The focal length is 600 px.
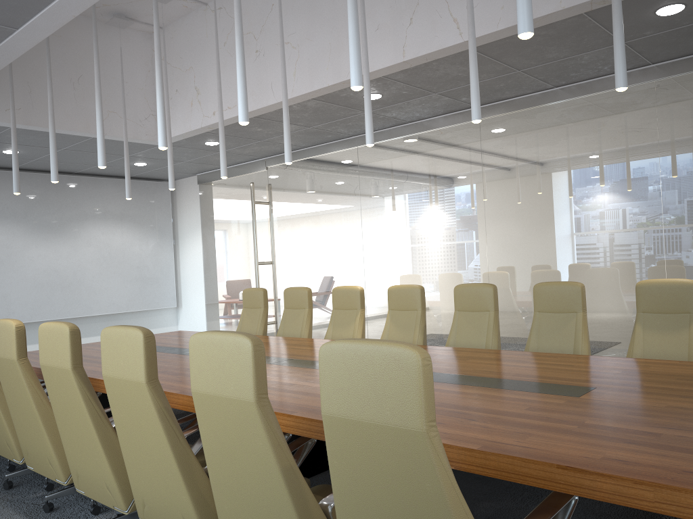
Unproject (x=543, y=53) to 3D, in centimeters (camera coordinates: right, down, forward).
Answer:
(183, -191, 557)

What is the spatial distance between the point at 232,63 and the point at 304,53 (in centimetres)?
124

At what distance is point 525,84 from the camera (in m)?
6.54

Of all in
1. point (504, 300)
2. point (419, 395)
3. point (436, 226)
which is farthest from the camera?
point (436, 226)

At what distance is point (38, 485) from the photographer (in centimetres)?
484

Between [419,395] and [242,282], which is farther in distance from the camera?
[242,282]

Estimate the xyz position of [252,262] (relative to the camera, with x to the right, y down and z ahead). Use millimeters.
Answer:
(-1630, 53, 10435)

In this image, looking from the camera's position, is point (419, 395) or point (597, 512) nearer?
point (419, 395)

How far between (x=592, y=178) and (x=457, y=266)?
6.50 ft

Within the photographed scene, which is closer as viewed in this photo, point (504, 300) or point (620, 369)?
point (620, 369)

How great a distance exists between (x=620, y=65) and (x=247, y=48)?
4.57 m

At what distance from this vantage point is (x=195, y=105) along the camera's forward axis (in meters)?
7.73

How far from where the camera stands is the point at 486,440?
2.47 metres

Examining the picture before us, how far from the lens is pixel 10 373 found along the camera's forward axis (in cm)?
406

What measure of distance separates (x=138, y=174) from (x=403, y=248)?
18.3 feet

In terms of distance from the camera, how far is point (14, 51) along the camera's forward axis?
4.77 m

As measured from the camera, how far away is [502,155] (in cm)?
725

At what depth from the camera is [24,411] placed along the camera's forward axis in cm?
410

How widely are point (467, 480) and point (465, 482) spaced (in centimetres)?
4

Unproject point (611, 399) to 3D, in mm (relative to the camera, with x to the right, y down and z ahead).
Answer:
(1340, 710, 3035)

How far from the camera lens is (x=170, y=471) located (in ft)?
9.62

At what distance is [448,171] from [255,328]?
3181 millimetres

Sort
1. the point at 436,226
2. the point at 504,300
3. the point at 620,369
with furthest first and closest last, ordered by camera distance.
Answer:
the point at 436,226
the point at 504,300
the point at 620,369
